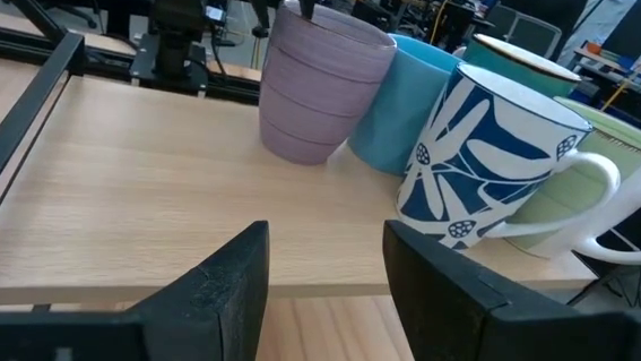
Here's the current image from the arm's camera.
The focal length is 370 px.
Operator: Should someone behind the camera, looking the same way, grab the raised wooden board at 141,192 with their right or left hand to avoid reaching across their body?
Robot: Left
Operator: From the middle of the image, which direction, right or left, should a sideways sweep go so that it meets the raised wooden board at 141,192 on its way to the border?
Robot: Left
